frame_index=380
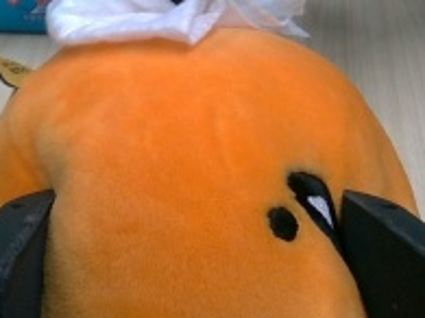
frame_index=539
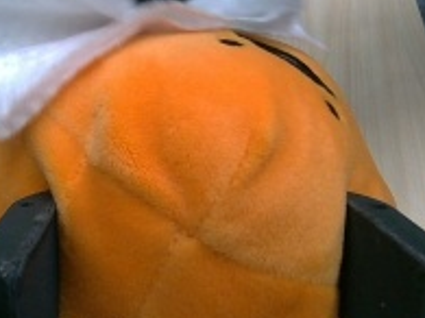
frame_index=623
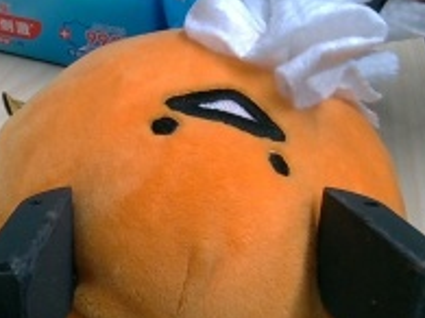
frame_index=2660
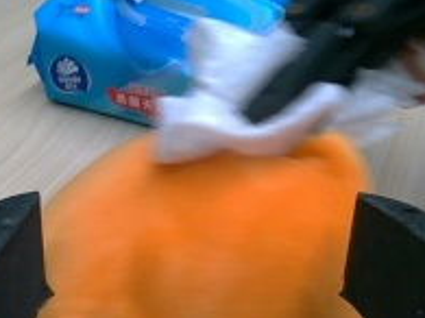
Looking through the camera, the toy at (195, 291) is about 11.8cm away.
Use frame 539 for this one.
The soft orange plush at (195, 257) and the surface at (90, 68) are 3.9cm apart.
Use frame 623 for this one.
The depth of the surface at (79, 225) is 9.1cm.
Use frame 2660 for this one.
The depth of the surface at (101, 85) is 31.3cm.
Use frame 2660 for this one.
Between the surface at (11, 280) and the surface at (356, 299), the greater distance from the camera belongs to the surface at (356, 299).
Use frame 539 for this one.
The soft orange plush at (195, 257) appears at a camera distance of 7.7cm.
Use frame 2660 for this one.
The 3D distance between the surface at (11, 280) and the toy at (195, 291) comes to 5.4cm.
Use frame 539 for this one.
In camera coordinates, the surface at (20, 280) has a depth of 6.3cm.
